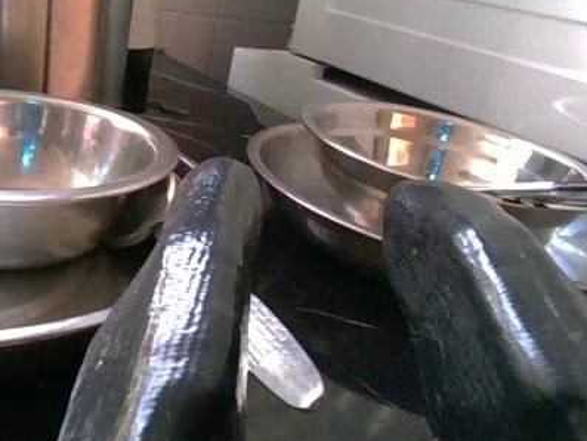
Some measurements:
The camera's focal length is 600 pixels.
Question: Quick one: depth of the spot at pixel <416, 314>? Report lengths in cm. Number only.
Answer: 9

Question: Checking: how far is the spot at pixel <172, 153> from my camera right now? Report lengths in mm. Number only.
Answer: 234

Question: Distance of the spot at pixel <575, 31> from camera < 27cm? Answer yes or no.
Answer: No.

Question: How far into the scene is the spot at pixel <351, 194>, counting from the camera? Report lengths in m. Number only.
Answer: 0.29

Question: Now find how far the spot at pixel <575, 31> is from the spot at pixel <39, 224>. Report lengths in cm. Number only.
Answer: 35

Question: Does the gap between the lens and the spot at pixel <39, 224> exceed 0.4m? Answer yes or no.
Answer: No.

